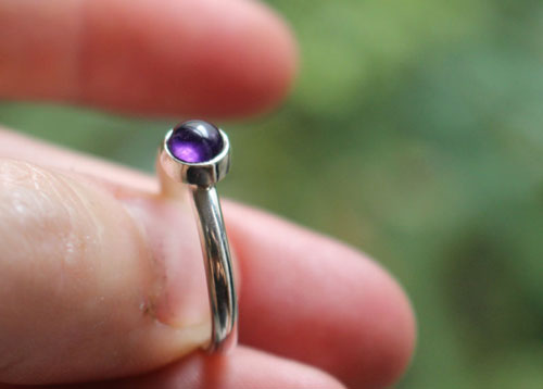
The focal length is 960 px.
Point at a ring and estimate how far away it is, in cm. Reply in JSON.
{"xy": [200, 175], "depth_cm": 9.2}
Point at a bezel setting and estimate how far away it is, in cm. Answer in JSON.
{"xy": [196, 167], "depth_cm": 9.1}
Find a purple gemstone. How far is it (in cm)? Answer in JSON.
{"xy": [196, 141], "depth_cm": 9.3}
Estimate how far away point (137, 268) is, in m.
0.096
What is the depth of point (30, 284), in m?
0.086
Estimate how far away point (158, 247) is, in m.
0.100
